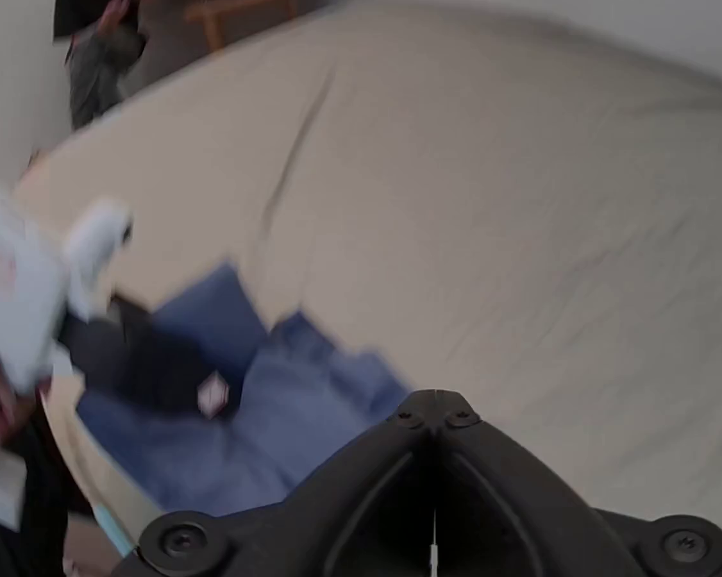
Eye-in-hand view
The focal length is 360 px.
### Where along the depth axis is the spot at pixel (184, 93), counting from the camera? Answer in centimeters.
72.2 cm

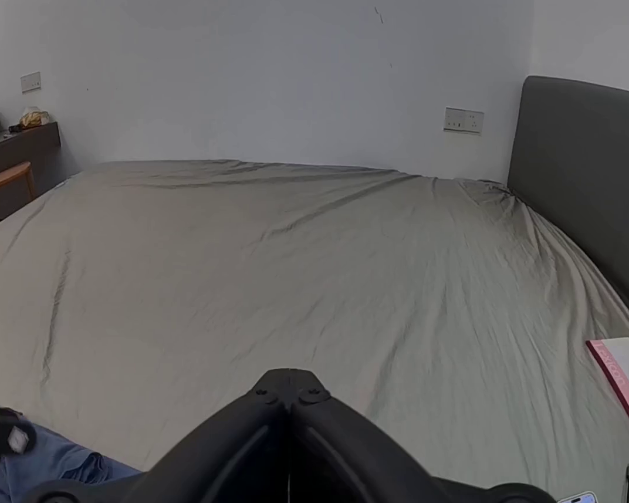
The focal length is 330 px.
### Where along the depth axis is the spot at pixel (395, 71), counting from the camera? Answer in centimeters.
117.2 cm

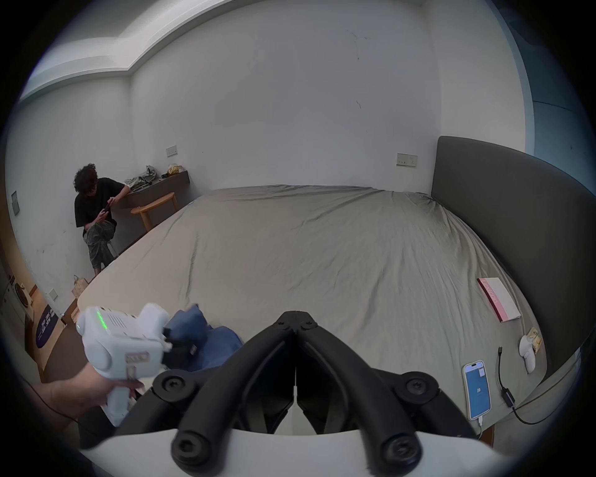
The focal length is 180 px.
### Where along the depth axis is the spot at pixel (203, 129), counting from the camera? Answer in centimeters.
124.4 cm

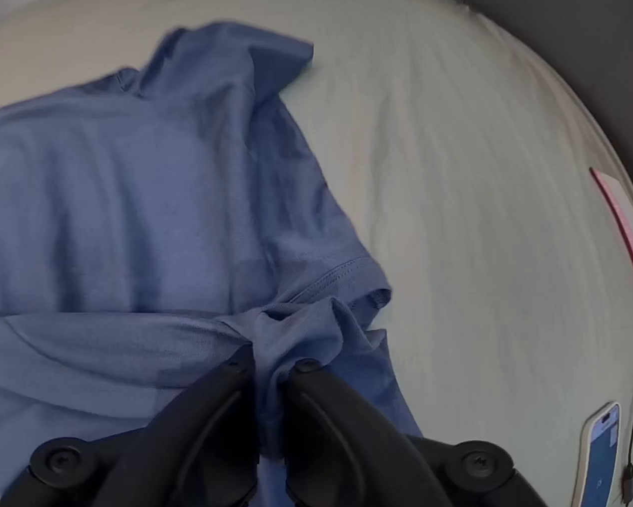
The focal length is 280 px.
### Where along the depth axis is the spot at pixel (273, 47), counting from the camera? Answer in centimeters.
20.5 cm

